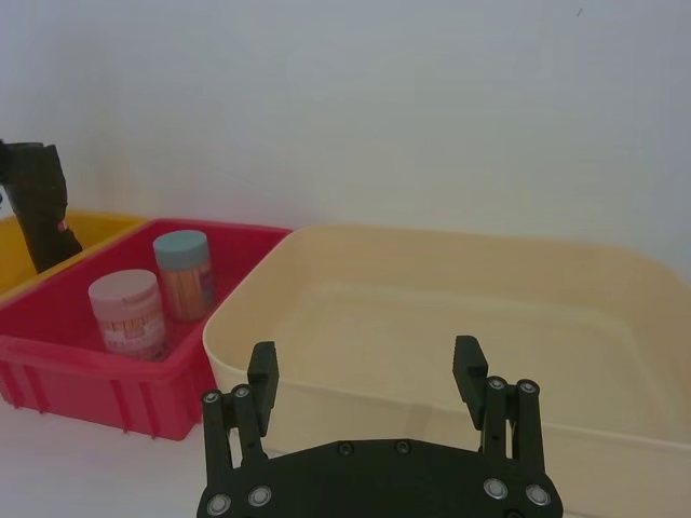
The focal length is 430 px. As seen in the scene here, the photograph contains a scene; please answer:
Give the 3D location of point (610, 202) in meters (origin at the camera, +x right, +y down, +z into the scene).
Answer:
(0.241, -0.052, 0.386)

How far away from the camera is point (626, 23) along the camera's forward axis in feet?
1.08

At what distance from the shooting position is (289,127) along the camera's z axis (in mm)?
446

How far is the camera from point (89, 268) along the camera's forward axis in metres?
0.39

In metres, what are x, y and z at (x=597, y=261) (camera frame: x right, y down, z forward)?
(0.239, 0.003, 0.403)

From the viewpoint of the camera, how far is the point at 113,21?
1.449 ft

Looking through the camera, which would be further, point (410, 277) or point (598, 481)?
point (410, 277)

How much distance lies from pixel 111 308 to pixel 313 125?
0.26 metres

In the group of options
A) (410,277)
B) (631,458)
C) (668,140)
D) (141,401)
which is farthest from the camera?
(410,277)

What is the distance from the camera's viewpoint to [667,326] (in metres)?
0.35

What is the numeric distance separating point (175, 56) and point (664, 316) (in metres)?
0.53

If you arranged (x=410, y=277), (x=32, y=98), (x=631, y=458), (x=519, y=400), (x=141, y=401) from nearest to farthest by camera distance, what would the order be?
(x=519, y=400), (x=631, y=458), (x=141, y=401), (x=410, y=277), (x=32, y=98)

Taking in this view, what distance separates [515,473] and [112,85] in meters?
0.55

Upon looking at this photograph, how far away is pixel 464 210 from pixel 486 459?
0.35m

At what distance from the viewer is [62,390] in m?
0.29

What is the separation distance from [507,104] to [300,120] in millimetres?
201

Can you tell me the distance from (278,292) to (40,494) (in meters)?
0.22

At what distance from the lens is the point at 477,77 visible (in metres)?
0.37

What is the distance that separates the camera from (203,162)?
496mm

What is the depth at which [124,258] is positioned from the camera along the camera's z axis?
1.405 feet

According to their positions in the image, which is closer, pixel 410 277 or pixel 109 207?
pixel 410 277

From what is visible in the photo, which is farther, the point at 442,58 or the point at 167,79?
the point at 167,79

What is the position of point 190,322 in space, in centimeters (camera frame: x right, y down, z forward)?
(-15.3, 6.2, 41.3)
